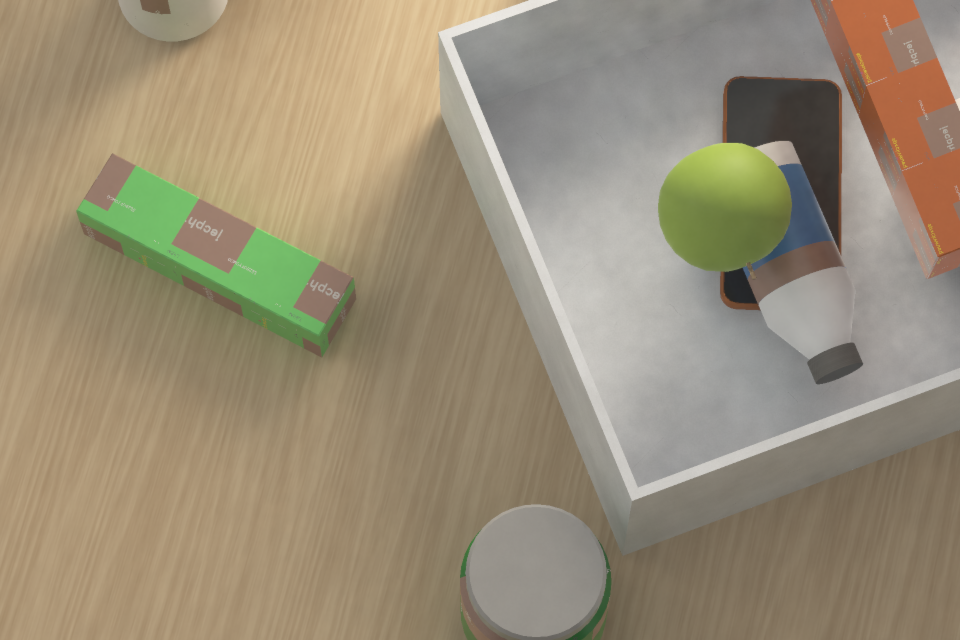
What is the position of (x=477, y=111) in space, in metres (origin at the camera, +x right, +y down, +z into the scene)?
(-0.001, -0.119, 1.803)

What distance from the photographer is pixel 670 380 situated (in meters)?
1.87

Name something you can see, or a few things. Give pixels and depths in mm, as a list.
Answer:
- jar (535,578): 1740 mm
- bottle (807,280): 1827 mm

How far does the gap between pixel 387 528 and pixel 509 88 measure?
0.929 ft

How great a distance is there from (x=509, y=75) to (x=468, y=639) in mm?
344

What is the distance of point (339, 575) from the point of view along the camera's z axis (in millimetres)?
1839

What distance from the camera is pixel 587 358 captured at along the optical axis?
1879 millimetres

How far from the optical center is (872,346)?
1.88 meters

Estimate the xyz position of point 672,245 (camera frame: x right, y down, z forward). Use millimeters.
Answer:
(110, -43, 1801)

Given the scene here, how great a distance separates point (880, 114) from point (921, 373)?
0.19 meters

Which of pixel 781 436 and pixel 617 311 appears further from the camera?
pixel 617 311

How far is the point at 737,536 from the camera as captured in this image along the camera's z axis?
1847mm

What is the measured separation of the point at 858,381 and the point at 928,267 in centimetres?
10.5

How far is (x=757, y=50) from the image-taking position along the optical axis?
194.3cm

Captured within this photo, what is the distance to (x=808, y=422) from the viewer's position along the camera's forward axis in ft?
6.12

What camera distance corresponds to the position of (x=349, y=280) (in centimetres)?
185.4
